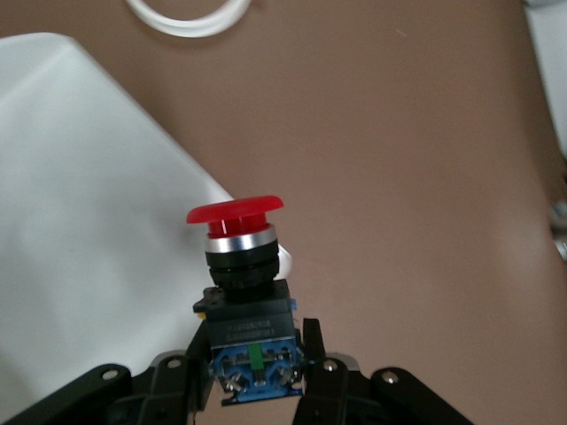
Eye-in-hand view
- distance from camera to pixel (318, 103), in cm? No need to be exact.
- I'd estimate 45 cm.
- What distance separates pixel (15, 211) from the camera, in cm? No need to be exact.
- Pixel (15, 211) sits about 28 cm away.
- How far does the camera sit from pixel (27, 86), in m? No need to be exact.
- Maybe 0.28 m.
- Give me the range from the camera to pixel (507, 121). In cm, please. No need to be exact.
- I'd say 49 cm.
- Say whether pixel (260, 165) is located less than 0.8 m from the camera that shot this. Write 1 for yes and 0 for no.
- 1
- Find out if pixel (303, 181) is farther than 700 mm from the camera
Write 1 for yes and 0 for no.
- 0
